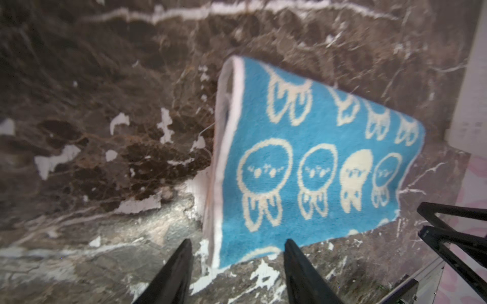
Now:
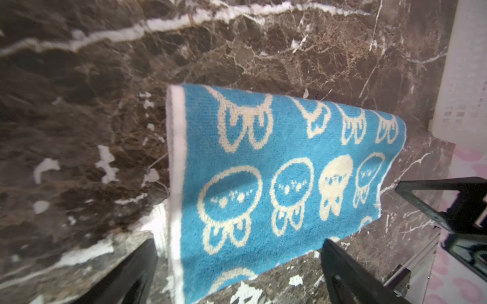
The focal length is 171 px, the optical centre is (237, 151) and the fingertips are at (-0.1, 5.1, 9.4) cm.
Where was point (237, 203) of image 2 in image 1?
[269, 178]
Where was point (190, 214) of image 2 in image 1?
[230, 179]
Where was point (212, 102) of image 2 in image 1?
[265, 74]
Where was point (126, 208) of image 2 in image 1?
[176, 169]
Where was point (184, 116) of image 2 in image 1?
[242, 81]
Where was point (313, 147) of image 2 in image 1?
[341, 135]
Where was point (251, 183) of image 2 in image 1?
[283, 160]
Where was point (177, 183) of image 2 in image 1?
[226, 143]
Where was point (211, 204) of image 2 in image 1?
[247, 172]
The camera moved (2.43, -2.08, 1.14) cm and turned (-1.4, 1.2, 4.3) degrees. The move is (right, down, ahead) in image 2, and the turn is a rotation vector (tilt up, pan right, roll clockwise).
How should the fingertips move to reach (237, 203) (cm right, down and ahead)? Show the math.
Same point in image 1: (269, 178)
Lens distortion: small
With the camera's turn undone = (269, 178) rotated by (1.4, -1.2, -4.3) degrees = (267, 171)
Parallax in y = 171 - 203 = -32 px
Pixels from centre = 171 - 151 = 20 px
Depth = (focal length * move down - pixels from centre * move ahead) / parallax = (171 * (-2.08) - 20 * 1.14) / (-32) = (-355.68 - 22.8) / (-32) = -378.48 / (-32) = 11.8 cm
Right of the camera ~ 0.0 cm
Down from the camera ~ 3.4 cm
Offset = (right, down, depth) - fingertips = (0.0, 3.4, 11.8) - (-0.1, 5.1, 9.4) = (0.1, -1.7, 2.4) cm
Would closing now pinch that exact spot? no
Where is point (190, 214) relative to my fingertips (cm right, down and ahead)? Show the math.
Same point in image 1: (230, 179)
Lens distortion: small
With the camera's turn undone = (230, 179) rotated by (1.4, -1.2, -4.3) degrees = (228, 175)
Parallax in y = 175 - 214 = -39 px
Pixels from centre = 175 - 151 = 24 px
Depth = (focal length * move down - pixels from centre * move ahead) / parallax = (171 * (-2.08) - 24 * 1.14) / (-39) = (-355.68 - 27.36) / (-39) = -383.04 / (-39) = 9.8 cm
Right of the camera ~ -2.6 cm
Down from the camera ~ 3.4 cm
Offset = (right, down, depth) - fingertips = (-2.6, 3.4, 9.8) - (-0.1, 5.1, 9.4) = (-2.5, -1.7, 0.4) cm
Would closing now pinch that exact spot? maybe
